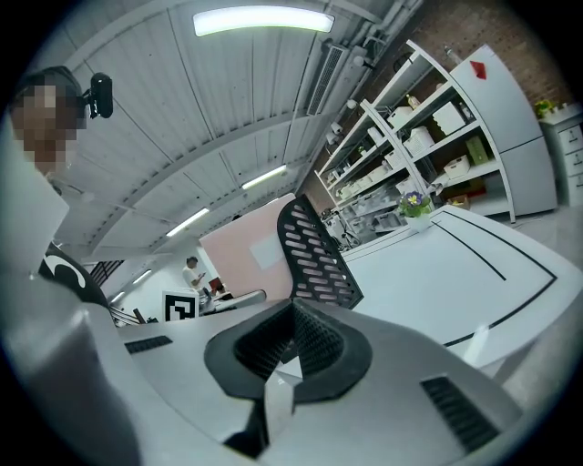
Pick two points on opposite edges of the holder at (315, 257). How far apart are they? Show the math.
Real span ≈ 12.1 cm
Edge pixels: (290, 271), (335, 246)
Span in the image = sqrt((335 - 290)^2 + (271 - 246)^2) = 51 px
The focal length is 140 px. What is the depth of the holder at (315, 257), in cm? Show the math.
Depth = focal length * real span / span in the image = 140 * 12.1 / 51 = 33.2 cm
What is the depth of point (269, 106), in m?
1.776
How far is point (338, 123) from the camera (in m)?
2.534
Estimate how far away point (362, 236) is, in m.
2.597
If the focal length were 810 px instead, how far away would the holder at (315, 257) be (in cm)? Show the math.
Depth = focal length * real span / span in the image = 810 * 12.1 / 51 = 192.2 cm
